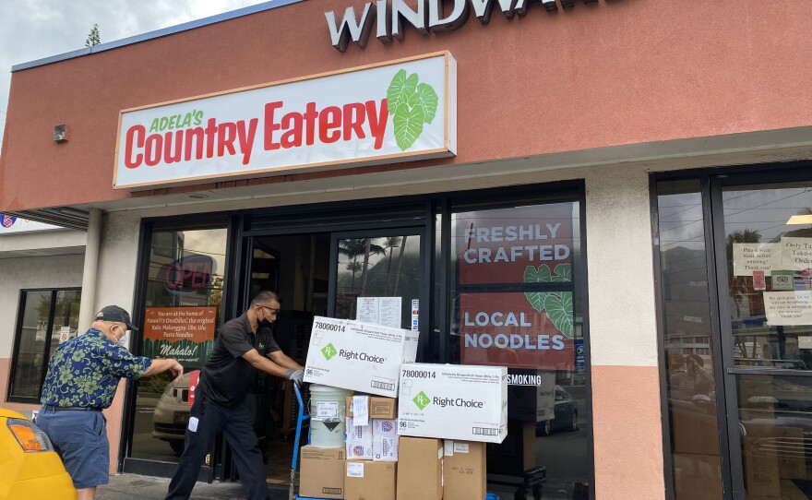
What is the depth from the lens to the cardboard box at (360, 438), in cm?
505.9
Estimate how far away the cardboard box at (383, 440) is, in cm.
501.6
